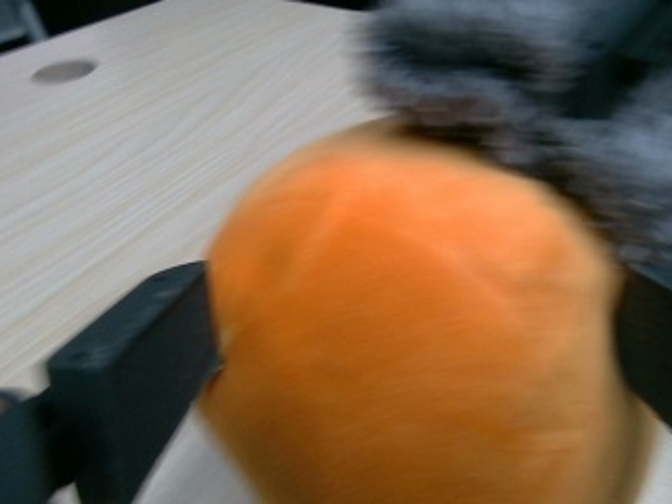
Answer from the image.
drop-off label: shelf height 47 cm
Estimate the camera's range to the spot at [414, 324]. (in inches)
3.4
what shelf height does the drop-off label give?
The label gives a shelf height of 47 cm.
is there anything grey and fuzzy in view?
Yes, there's something grey and fuzzy at the top right.
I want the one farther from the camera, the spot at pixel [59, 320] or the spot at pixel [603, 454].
spot at pixel [59, 320]
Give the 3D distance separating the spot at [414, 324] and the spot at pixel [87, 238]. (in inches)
8.5
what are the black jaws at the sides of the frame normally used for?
gripping and holding objects
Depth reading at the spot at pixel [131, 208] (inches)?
10.3
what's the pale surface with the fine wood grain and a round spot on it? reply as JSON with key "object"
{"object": "tabletop"}
